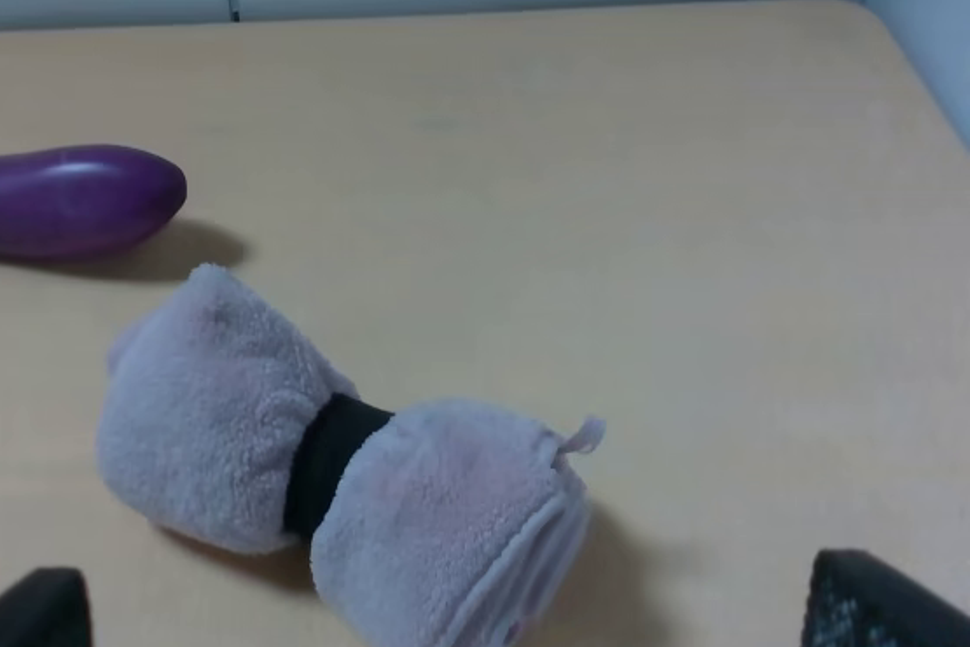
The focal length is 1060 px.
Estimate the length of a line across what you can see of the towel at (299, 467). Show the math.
Actual span ≈ 17.5 cm
Edge pixels: (108, 390), (563, 574)
Span in the image = √((563 − 108)² + (574 − 390)²) = 491 px
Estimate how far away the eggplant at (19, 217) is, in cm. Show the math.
Actual span ≈ 4.8 cm
Edge pixels: (19, 154), (19, 257)
Span in the image = 257 − 154 = 103 px
Distance from the camera = focal length × actual span ÷ span in the image = 1060 × 4.8 ÷ 103 = 49.4 cm
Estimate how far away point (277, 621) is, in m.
0.406
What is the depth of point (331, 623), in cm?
40.5
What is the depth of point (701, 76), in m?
0.641
